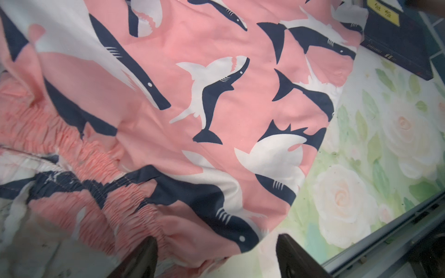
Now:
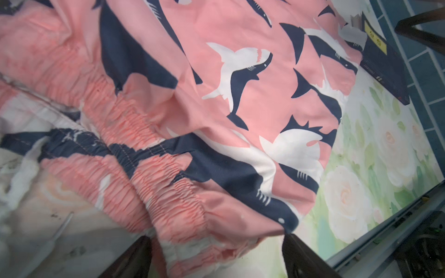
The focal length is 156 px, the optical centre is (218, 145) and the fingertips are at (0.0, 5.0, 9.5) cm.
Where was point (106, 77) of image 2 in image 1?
[70, 126]
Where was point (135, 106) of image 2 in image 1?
[98, 146]
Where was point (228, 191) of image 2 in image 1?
[194, 210]
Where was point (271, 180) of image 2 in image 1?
[239, 196]
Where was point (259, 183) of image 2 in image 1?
[220, 202]
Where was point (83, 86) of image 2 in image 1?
[53, 137]
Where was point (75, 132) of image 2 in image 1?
[55, 174]
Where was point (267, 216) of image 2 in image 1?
[224, 236]
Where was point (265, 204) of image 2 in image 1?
[225, 223]
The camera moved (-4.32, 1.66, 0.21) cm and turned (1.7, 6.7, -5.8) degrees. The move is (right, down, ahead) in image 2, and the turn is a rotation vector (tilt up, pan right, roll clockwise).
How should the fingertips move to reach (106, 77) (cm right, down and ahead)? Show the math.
In image 1: (70, 126)
Lens distortion: small
Without the rotation = (70, 126) rotated by (-1.7, -6.7, 5.8) degrees = (35, 111)
Disparity in x = 35 - 106 = -71 px
Pixels from centre = 35 - 218 = -183 px
Depth = (focal length * move right - pixels from centre * move ahead) / disparity = (156 * (-4.32) - (-183) * 0.21) / (-71) = (-673.92 - (-38.43)) / (-71) = -635.49 / (-71) = 9.0 cm
Right of the camera ≈ -6.5 cm
Down from the camera ≈ -3.7 cm
From the fingertips = (right, down, depth) - fingertips = (-6.5, -3.7, 9.0) - (0.0, 5.0, 9.5) = (-6.5, -8.7, -0.5) cm
If I closed now, would that point be between the fingertips? no
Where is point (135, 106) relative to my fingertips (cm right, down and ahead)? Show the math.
In image 1: (98, 146)
Lens distortion: small
Without the rotation = (98, 146) rotated by (-1.7, -6.7, 5.8) degrees = (66, 137)
Disparity in x = 66 - 135 = -69 px
Pixels from centre = 66 - 218 = -152 px
Depth = (focal length * move right - pixels from centre * move ahead) / disparity = (156 * (-4.32) - (-152) * 0.21) / (-69) = (-673.92 - (-31.92)) / (-69) = -642 / (-69) = 9.3 cm
Right of the camera = (x - centre x) * depth / focal length = (135 - 218) * 9.3 / 156 = -4.9 cm
Down from the camera = (y - centre y) * depth / focal length = (106 - 145) * 9.3 / 156 = -2.3 cm
From the fingertips = (right, down, depth) - fingertips = (-4.9, -2.3, 9.3) - (0.0, 5.0, 9.5) = (-4.9, -7.3, -0.2) cm
If I closed now, would that point be between the fingertips? no
